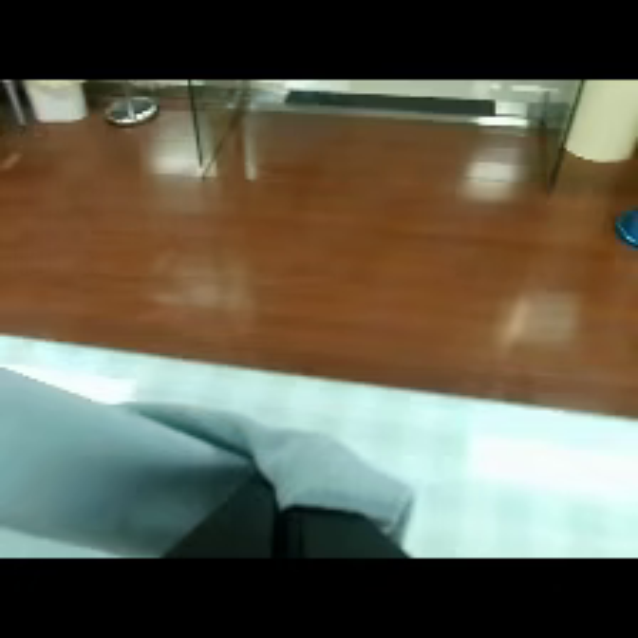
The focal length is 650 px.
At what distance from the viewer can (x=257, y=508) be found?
0.531ft

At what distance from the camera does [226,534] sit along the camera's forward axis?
14.3cm
